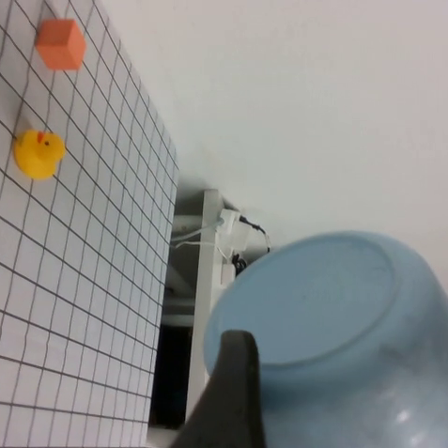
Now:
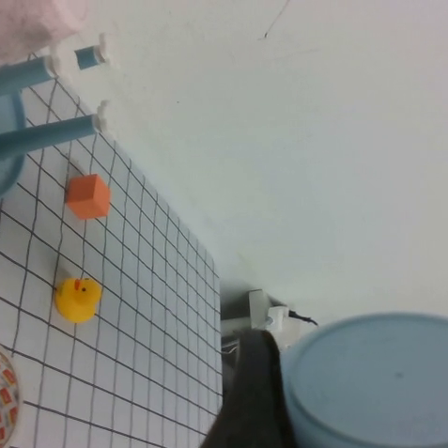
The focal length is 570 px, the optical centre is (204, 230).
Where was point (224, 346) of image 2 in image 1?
[172, 239]
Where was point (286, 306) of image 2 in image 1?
[238, 211]
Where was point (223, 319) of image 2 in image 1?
[176, 213]
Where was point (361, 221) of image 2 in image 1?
[333, 133]
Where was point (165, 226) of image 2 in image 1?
[135, 102]
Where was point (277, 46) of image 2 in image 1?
out of view
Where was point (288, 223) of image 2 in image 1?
[261, 123]
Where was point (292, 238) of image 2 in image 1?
[261, 140]
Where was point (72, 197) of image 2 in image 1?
[43, 41]
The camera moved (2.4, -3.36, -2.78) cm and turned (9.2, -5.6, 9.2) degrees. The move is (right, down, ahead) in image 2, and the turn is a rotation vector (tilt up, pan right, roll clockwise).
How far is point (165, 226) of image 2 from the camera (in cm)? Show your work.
Match in image 1: (135, 102)
Lens distortion: small
With the camera's turn undone = (135, 102) rotated by (-9.2, 5.6, -9.2) degrees = (180, 204)
Disparity in y = 204 − 226 = -22 px
Pixels from centre = 204 − 230 = -26 px
Depth = (focal length × move down − pixels from centre × move ahead) ÷ disparity = (570 × (-3.36) − (-26) × (-2.78)) ÷ (-22) = (-1915.2 − 72.28) ÷ (-22) = -1987.48 ÷ (-22) = 90.3 cm
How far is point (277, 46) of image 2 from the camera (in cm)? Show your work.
Match in image 1: out of view, so can't triangulate
Estimated depth ≈ 64.6 cm
